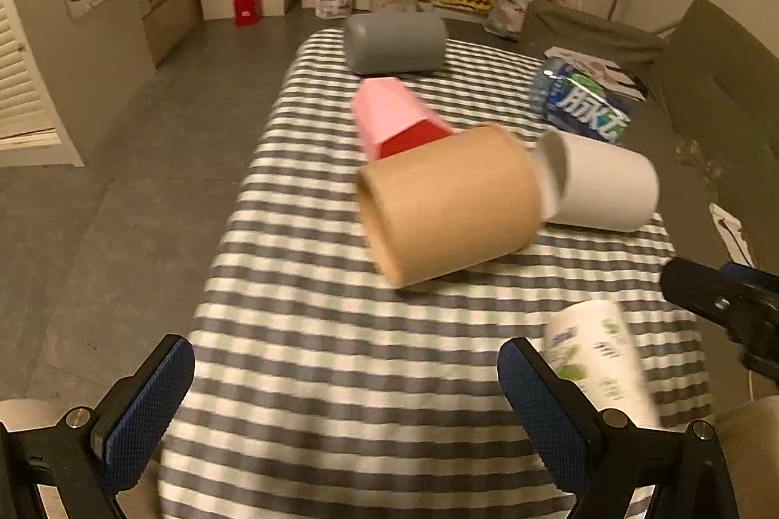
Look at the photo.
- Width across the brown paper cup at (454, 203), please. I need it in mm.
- 69mm
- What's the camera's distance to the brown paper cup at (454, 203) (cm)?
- 17.6cm
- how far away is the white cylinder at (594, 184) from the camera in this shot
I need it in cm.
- 21.1cm
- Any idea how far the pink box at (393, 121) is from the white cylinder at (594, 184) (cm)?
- 14.6cm
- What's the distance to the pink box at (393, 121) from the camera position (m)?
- 0.233m
